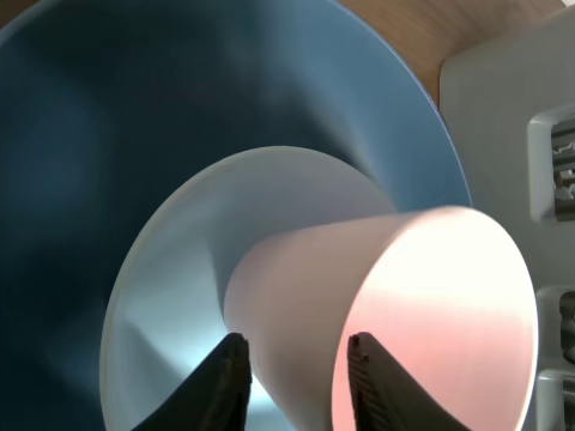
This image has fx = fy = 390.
Q1. i need the depth for the point at column 164, row 70
A1. 13.4 centimetres

Q2. From this vantage point, how far off is the point at column 413, row 302?
A2. 12.7 centimetres

Q3. How far does the point at column 324, row 135 lie from the point of view of this shot?
A3. 18.5 centimetres

